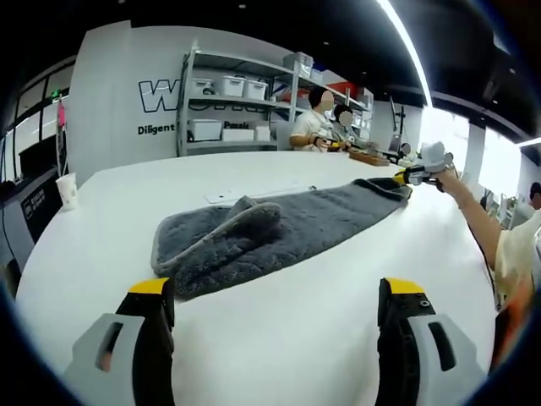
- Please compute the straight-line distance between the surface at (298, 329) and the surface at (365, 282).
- 0.105 meters
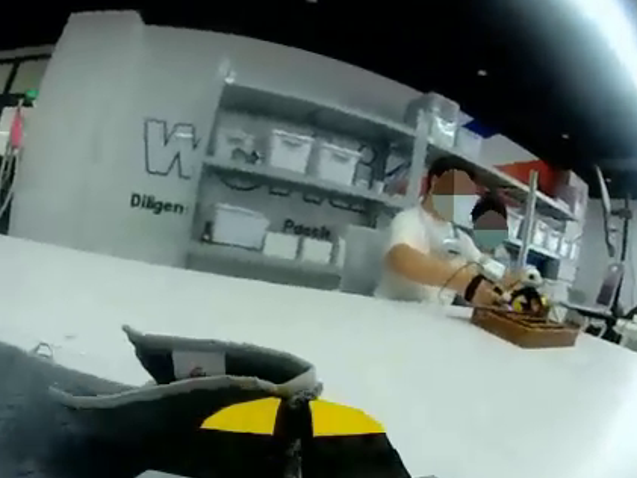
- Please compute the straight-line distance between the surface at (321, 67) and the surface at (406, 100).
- 0.927 meters
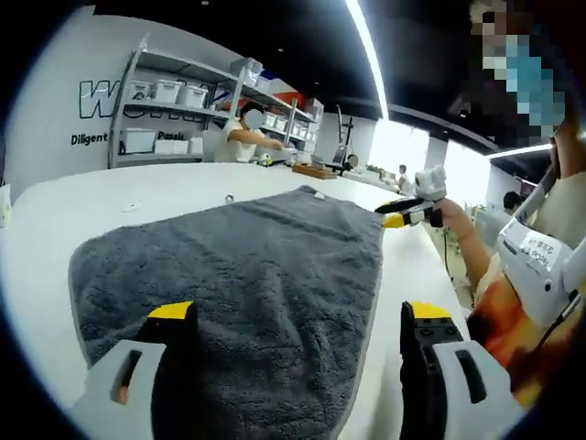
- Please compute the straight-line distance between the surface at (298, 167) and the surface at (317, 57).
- 3.006 meters
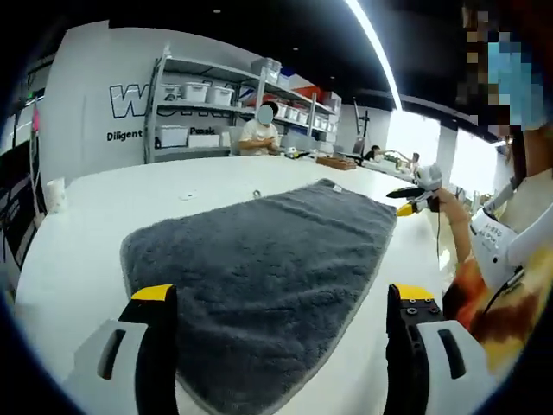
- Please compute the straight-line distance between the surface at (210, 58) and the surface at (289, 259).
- 3.248 meters
